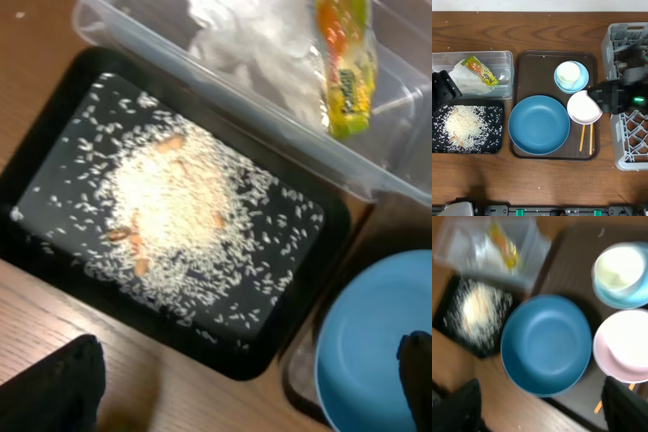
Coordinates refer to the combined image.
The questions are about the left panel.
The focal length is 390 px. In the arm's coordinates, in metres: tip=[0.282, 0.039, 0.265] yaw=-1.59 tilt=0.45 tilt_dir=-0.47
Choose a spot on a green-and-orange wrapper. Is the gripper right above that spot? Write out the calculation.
Green-and-orange wrapper: at (343, 60)
Going straight down, the gripper lands at: (188, 236)
Offset right in the picture ≈ 0.127 m
Offset up in the picture ≈ 0.152 m
Picture right, in the arm's axes = (cos(yaw), sin(yaw)) = (cos(-1.59), sin(-1.59)) = (-0.019, -1.000)
Picture up, in the arm's axes = (-sin(yaw), cos(yaw)) = (1.000, -0.019)
Move = offset right × picture right + offset up × picture up = 0.127 × (-0.019, -1.000) + 0.152 × (1.000, -0.019) = (0.150, -0.130) m
New position = tip + move = (0.282, 0.039) + (0.150, -0.130) = (0.432, -0.091) m
Length of the move = √(0.150² + (-0.130)²) = 0.198 m
Lined up (within 0.02 m)? 0.198 ≥ 0.02, so no
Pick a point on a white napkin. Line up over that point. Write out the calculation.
White napkin: at (246, 35)
Going straight down, the gripper lands at: (188, 236)
Offset right in the picture ≈ 0.048 m
Offset up in the picture ≈ 0.176 m
Picture right, in the arm's axes = (cos(yaw), sin(yaw)) = (cos(-1.59), sin(-1.59)) = (-0.019, -1.000)
Picture up, in the arm's axes = (-sin(yaw), cos(yaw)) = (1.000, -0.019)
Move = offset right × picture right + offset up × picture up = 0.048 × (-0.019, -1.000) + 0.176 × (1.000, -0.019) = (0.175, -0.051) m
New position = tip + move = (0.282, 0.039) + (0.175, -0.051) = (0.457, -0.012) m
Length of the move = √(0.175² + (-0.051)²) = 0.182 m
Lined up before moving (within 0.02 m)? 0.182 ≥ 0.02, so no
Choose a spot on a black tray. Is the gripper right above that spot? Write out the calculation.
Black tray: at (258, 353)
Going straight down, the gripper lands at: (188, 236)
Offset right in the picture ≈ 0.066 m
Offset up in the picture ≈ -0.114 m
Picture right, in the arm's axes = (cos(yaw), sin(yaw)) = (cos(-1.59), sin(-1.59)) = (-0.019, -1.000)
Picture up, in the arm's axes = (-sin(yaw), cos(yaw)) = (1.000, -0.019)
Move = offset right × picture right + offset up × picture up = 0.066 × (-0.019, -1.000) + (-0.114) × (1.000, -0.019) = (-0.115, -0.064) m
New position = tip + move = (0.282, 0.039) + (-0.115, -0.064) = (0.167, -0.025) m
Length of the move = √((-0.115)² + (-0.064)²) = 0.132 m
Lined up (within 0.02 m)? 0.132 ≥ 0.02, so no
